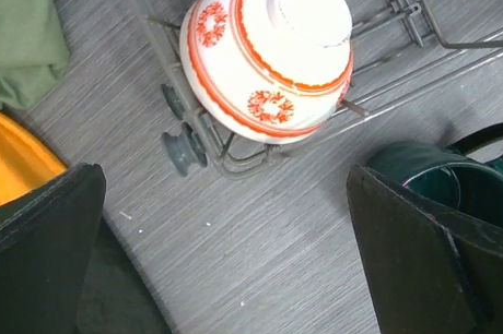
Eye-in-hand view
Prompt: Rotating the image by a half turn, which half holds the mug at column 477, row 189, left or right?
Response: Left.

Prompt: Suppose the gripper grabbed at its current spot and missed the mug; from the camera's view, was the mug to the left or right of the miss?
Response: Right.

